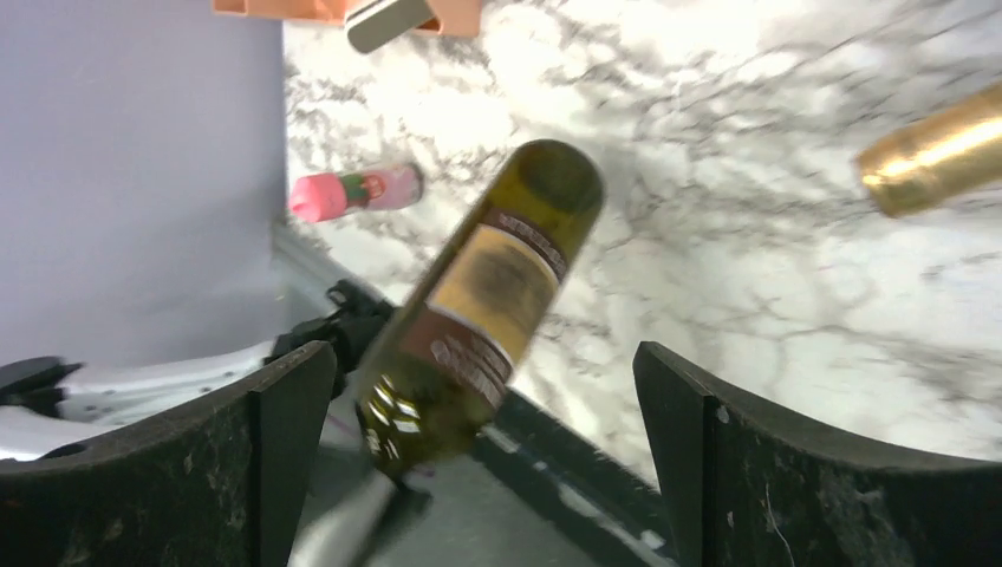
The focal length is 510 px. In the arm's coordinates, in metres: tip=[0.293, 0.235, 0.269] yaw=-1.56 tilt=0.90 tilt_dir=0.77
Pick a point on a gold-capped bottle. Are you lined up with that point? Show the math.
Gold-capped bottle: at (443, 357)
Going straight down, the gripper lands at: (751, 236)
Gap right in the image ≈ -0.070 m
Gap up in the image ≈ -0.036 m
Image right, in the arm's axes = (cos(yaw), sin(yaw)) = (cos(-1.56), sin(-1.56)) = (0.011, -1.000)
Image up, in the arm's axes = (-sin(yaw), cos(yaw)) = (1.000, 0.011)
Move = gap right × image right + gap up × image up = -0.070 × (0.011, -1.000) + (-0.036) × (1.000, 0.011) = (-0.037, 0.070) m
New position = tip + move = (0.293, 0.235) + (-0.037, 0.070) = (0.256, 0.305) m
Distance to move = √((-0.037)² + 0.070²) = 0.079 m
Lined up (within 0.02 m)? 0.079 ≥ 0.02, so no
